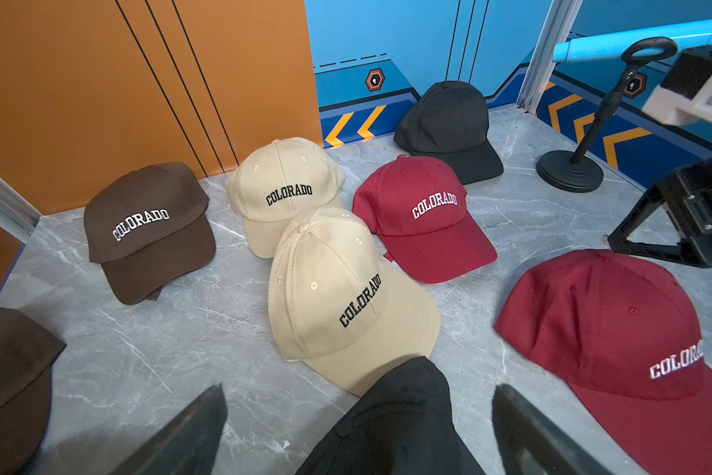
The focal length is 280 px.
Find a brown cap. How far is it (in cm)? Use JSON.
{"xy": [144, 219], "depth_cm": 42.0}
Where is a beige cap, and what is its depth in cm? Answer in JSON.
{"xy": [287, 178], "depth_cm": 46.1}
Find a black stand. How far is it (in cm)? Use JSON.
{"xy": [568, 171], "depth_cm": 54.2}
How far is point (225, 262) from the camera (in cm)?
45.4
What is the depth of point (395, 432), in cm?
24.2
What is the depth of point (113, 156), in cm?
53.6
